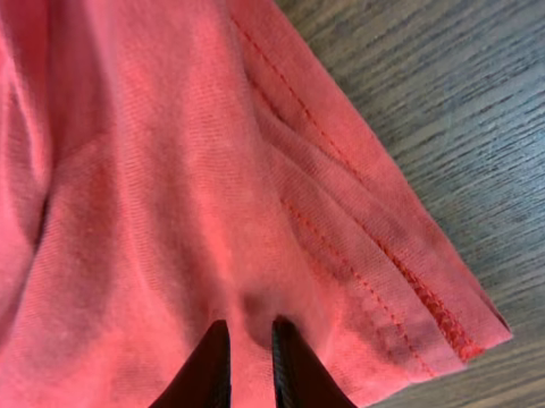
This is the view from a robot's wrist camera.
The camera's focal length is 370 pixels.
Question: For this image, determine the depth of pixel [239, 253]. Tell me briefly.
Answer: Around 9.0 cm.

Question: Tell me the distance between the camera and pixel [226, 43]. Tell me briefly.
Answer: Around 7.8 cm.

Question: how far pixel [87, 329] from pixel [182, 305]
Tell me briefly.
Answer: 3.2 cm

Question: How much distance separates the camera from pixel [378, 246]? Tell me briefly.
Answer: 9.1 cm.

